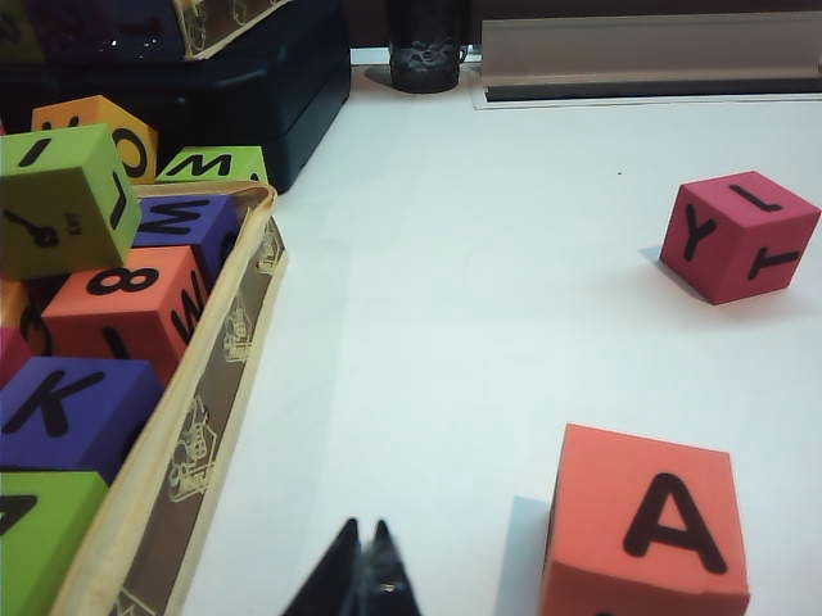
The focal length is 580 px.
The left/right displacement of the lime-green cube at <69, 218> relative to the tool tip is 14.6 cm left.
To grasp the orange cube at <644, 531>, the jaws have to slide right.
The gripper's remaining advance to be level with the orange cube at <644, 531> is 5.1 cm.
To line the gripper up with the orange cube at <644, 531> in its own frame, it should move 7.2 cm right and 5.6 cm down.
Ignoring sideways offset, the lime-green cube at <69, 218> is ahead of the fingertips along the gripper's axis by 17.7 cm.
